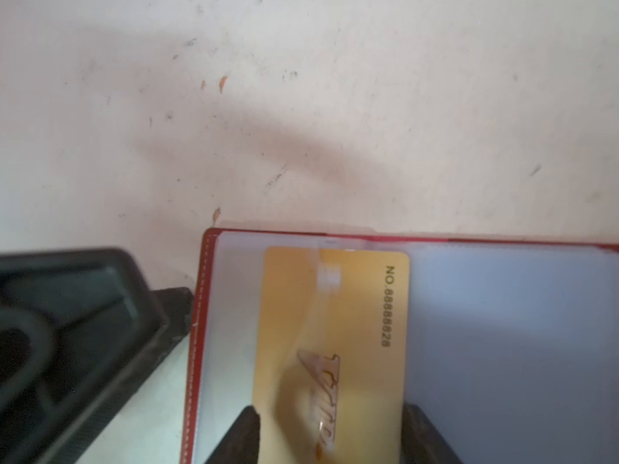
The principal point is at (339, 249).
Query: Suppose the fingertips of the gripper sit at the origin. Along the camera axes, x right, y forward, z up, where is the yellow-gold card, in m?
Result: 0.003, 0.007, 0.029
